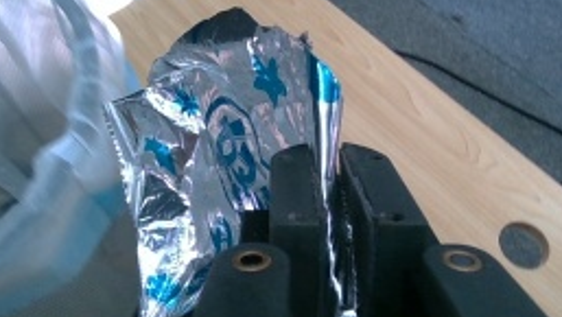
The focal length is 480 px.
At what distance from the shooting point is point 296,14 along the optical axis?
62.7 cm

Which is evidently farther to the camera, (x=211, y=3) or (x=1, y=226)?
(x=211, y=3)

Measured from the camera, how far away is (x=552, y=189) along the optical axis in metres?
0.50

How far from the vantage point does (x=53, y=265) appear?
0.720 ft

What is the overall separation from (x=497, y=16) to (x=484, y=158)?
44.03 inches

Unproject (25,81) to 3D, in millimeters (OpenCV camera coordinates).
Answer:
(-197, -59, 366)

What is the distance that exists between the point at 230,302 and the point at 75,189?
0.18m

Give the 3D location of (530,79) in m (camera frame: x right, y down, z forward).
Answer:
(0.703, -0.222, 1.331)

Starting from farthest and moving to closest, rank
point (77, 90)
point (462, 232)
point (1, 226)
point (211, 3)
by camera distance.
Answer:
point (211, 3) → point (462, 232) → point (77, 90) → point (1, 226)

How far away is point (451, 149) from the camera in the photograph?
1.725ft

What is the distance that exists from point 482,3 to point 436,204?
1.21 metres

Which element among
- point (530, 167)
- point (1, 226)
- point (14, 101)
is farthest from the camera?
point (530, 167)

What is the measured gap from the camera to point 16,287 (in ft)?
0.69

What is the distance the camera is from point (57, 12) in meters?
0.27

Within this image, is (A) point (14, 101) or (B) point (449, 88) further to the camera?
(B) point (449, 88)

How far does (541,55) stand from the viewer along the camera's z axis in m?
1.37

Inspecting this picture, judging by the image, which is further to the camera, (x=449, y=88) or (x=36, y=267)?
(x=449, y=88)

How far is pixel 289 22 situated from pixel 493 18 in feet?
3.52

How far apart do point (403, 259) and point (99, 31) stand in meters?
0.23

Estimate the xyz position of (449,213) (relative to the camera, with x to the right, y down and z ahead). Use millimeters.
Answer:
(174, 56, 490)

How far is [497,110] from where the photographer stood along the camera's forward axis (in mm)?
1283

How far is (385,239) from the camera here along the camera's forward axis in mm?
75

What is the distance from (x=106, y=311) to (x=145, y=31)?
36.8 cm
